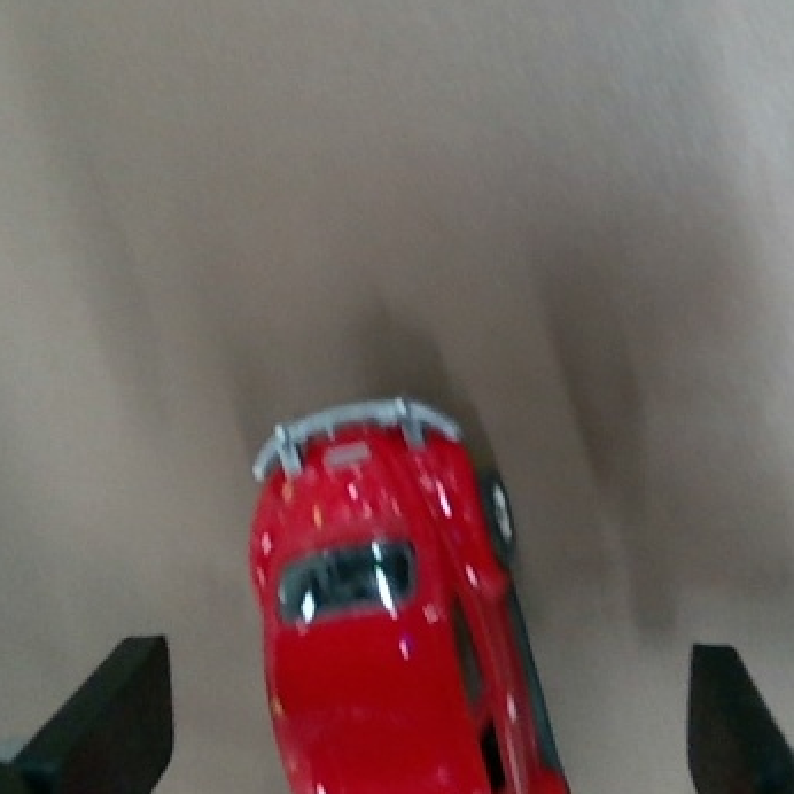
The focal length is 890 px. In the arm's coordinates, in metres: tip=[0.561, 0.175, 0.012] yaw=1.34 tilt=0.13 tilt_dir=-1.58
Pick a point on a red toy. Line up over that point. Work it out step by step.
Red toy: at (411, 728)
Going straight down, the gripper lands at: (438, 666)
Error right in the image ≈ 0.000 m
Error up in the image ≈ 0.002 m
Image right, in the arm's axes = (cos(yaw), sin(yaw)) = (cos(1.34), sin(1.34)) = (0.229, 0.973)
Image up, in the arm's axes = (-sin(yaw), cos(yaw)) = (-0.973, 0.229)
Move = error right · image right + error up · image up = 0.000 · (0.229, 0.973) + 0.002 · (-0.973, 0.229) = (-0.002, 0.000) m
New position = tip + move = (0.561, 0.175) + (-0.002, 0.000) = (0.559, 0.175) m
Distance to move = √((-0.002)² + 0.000²) = 0.002 m
Lined up to begin with (within 0.02 m)? 0.002 < 0.02, so yes
